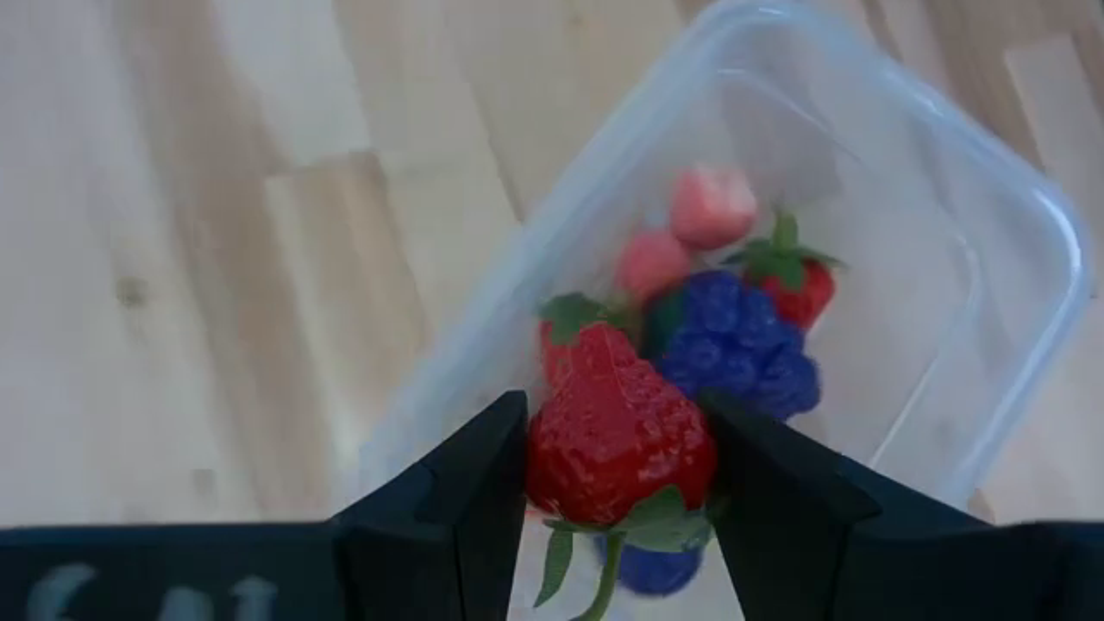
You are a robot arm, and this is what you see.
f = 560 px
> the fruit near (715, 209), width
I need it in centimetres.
3.0
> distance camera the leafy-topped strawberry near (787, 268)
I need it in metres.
0.185
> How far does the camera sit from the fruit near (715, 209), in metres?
0.195
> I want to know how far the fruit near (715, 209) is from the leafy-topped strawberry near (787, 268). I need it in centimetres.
3.2
